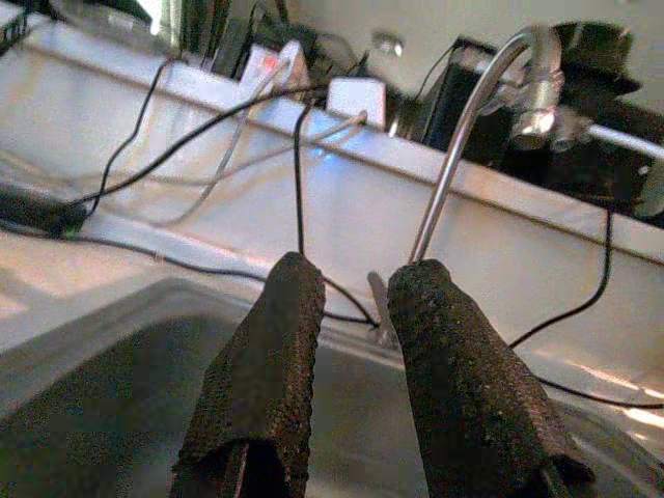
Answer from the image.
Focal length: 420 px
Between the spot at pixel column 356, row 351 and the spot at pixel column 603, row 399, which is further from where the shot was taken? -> the spot at pixel column 603, row 399
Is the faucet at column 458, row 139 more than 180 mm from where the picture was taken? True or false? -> true
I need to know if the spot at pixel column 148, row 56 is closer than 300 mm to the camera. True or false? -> false
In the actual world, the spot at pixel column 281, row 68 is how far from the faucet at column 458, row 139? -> 219 mm
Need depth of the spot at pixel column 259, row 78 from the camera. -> 520 mm
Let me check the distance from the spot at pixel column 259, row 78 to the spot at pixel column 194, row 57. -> 80 mm
